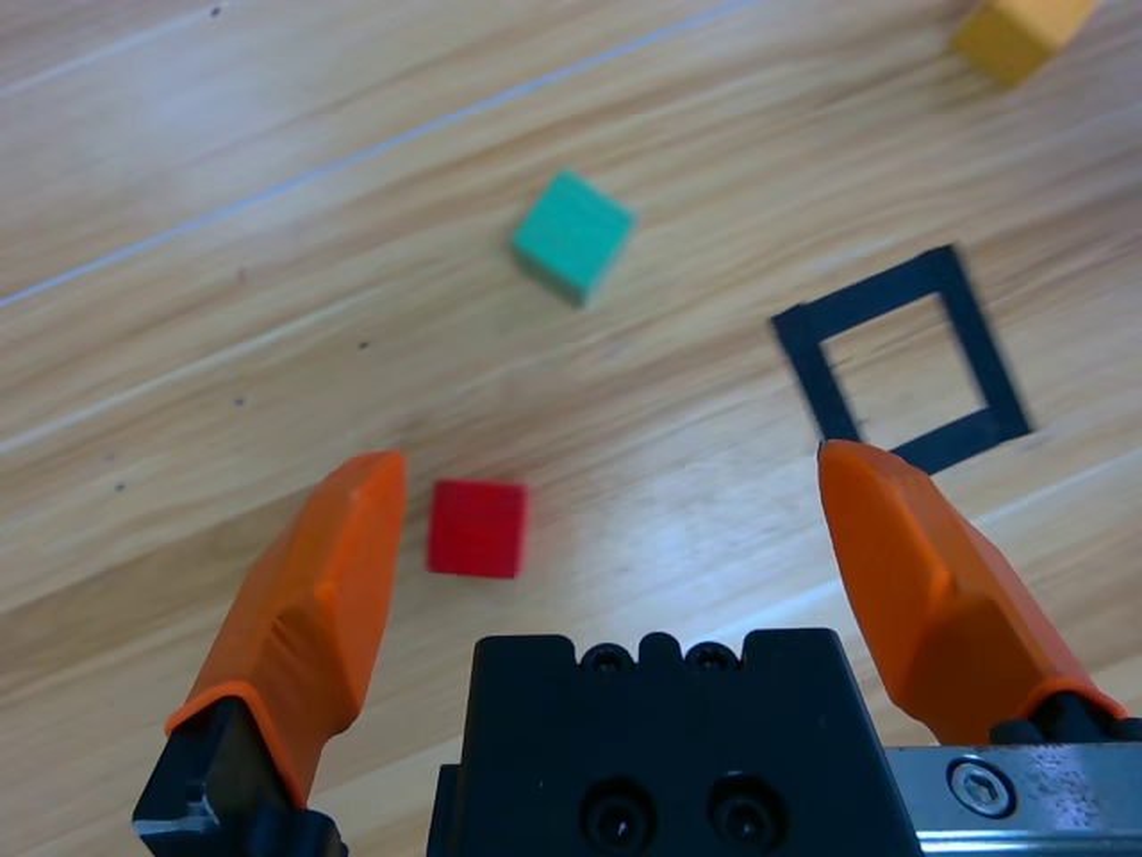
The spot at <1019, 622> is 256 millimeters above the table.
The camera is 343 millimeters above the table.
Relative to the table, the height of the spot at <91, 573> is 0 millimeters.
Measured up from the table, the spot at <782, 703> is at 270 millimeters.
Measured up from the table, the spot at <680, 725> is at 271 millimeters.
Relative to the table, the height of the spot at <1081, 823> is 277 millimeters.
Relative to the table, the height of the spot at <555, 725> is 271 millimeters.
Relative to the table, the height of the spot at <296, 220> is 0 millimeters.
